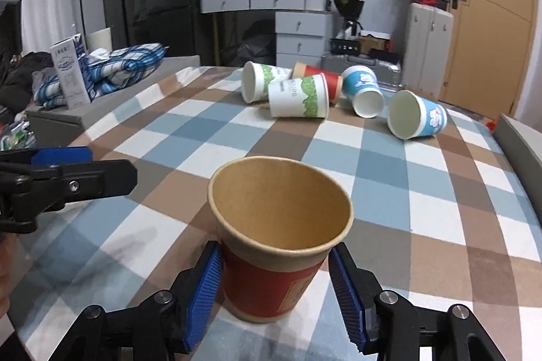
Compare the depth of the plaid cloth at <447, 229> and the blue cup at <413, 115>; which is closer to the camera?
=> The plaid cloth
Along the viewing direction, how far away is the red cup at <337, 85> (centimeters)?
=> ~39.1 cm
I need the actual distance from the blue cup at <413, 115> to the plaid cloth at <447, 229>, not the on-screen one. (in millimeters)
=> ~174 mm
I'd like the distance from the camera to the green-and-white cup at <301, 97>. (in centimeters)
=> ~33.7 cm
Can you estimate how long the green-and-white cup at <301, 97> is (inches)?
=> ~3.2 in
